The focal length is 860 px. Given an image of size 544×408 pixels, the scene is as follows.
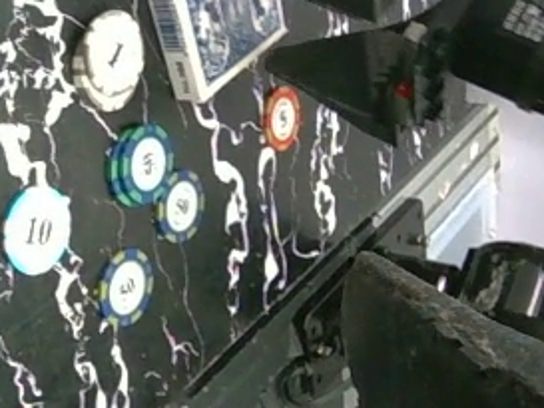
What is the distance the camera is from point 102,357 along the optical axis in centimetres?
42.9

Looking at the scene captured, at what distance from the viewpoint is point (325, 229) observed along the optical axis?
62.1 centimetres

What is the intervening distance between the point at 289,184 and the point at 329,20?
0.115 m

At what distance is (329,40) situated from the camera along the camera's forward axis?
18.94 inches

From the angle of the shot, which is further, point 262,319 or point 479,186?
point 479,186

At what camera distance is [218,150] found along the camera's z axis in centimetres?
49.3

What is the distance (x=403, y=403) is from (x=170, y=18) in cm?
34.1

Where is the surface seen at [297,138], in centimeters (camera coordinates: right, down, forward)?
(1.5, -4.3, 57.1)

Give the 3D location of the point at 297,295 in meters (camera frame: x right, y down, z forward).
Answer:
(0.015, 0.061, 0.599)

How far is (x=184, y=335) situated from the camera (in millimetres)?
490

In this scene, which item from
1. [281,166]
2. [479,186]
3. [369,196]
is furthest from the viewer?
[479,186]

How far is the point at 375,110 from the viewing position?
0.466m

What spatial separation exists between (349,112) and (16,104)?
0.612 feet

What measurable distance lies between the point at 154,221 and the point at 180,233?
2.2 cm

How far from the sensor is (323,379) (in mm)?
630

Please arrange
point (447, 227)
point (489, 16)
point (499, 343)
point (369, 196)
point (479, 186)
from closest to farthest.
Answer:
point (499, 343), point (489, 16), point (369, 196), point (447, 227), point (479, 186)

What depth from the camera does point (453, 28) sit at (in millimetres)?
390

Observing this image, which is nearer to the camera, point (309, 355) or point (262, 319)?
point (262, 319)

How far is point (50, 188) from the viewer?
15.03 inches

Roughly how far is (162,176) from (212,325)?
0.112 meters

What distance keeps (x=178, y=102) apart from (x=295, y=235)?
0.525ft

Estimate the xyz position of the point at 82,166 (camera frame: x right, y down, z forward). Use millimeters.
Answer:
(-89, -18, 399)

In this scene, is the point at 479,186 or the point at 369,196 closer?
the point at 369,196
